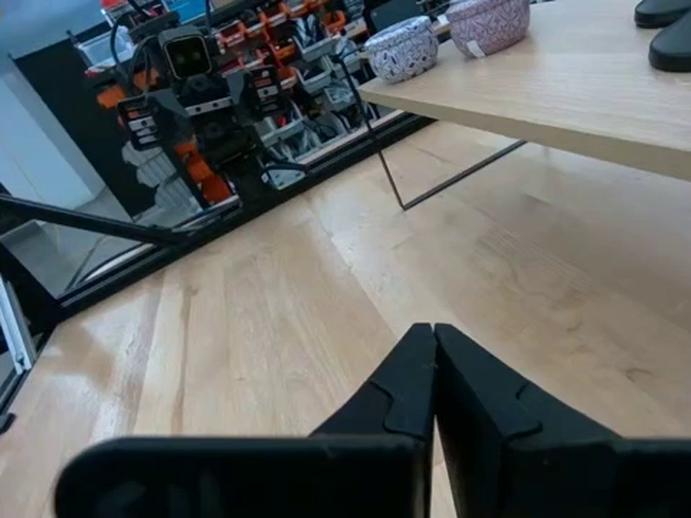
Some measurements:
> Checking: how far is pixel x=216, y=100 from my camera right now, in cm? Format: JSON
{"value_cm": 55.8}
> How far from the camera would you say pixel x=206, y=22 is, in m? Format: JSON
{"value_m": 2.099}
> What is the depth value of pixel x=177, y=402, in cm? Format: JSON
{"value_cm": 42.6}
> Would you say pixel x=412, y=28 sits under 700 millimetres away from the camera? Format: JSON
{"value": true}
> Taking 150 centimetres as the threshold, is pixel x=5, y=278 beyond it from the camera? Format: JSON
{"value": false}
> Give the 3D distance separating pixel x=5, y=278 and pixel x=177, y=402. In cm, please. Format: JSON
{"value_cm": 45.0}
